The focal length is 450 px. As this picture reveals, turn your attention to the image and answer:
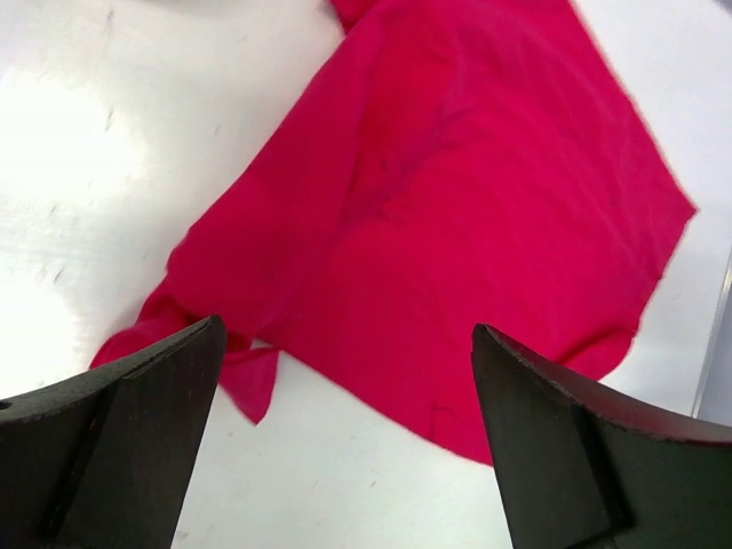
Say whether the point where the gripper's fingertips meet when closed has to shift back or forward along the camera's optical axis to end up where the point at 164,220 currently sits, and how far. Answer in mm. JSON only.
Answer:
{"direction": "forward", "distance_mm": 151}

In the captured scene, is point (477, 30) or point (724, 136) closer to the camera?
point (477, 30)

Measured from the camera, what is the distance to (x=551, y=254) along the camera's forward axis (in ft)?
1.56

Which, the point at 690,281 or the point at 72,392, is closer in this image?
the point at 72,392

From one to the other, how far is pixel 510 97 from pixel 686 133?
30.1 centimetres

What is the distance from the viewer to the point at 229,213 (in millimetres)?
300

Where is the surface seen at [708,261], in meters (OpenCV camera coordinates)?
(0.485, -0.023, 0.623)

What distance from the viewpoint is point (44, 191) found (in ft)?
0.88

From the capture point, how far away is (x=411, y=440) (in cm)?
42.9

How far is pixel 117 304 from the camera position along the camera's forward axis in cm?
29.5

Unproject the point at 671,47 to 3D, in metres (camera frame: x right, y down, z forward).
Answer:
(0.358, -0.268, 0.516)

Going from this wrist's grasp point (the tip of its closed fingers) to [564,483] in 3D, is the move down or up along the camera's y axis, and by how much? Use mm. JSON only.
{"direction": "down", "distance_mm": 20}

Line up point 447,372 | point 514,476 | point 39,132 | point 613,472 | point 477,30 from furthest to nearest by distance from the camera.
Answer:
point 447,372 → point 477,30 → point 39,132 → point 514,476 → point 613,472

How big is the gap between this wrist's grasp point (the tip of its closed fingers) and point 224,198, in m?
0.19

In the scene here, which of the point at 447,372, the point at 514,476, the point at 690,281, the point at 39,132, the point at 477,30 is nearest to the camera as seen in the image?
the point at 514,476

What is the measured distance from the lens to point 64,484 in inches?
2.83

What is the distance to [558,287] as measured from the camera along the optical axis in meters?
0.49

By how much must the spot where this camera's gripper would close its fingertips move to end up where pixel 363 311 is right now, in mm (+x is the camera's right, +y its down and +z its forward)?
(5, 11, 231)

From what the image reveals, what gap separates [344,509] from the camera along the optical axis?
40.6 centimetres

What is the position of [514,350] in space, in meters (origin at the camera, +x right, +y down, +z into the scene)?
(0.039, 0.019, 0.115)

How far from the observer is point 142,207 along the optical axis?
293mm

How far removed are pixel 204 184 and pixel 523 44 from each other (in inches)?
12.33

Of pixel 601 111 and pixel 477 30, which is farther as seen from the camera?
pixel 601 111

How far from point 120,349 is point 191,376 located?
7.18 inches

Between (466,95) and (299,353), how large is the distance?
10.43 inches

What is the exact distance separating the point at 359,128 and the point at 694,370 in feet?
2.12

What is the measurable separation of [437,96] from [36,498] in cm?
34.3
